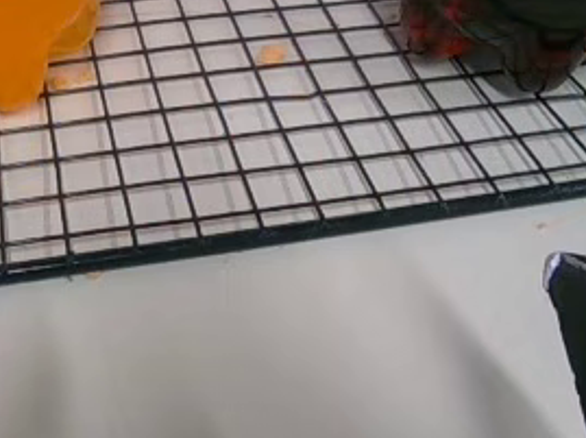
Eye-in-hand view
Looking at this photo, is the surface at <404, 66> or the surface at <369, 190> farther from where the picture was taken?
surface at <404, 66>
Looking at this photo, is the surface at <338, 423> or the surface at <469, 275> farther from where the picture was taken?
surface at <469, 275>
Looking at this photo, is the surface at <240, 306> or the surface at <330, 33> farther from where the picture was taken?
surface at <330, 33>
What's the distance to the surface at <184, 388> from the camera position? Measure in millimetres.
149
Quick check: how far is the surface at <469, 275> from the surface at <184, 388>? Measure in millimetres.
61
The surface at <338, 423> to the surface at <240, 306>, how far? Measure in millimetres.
30
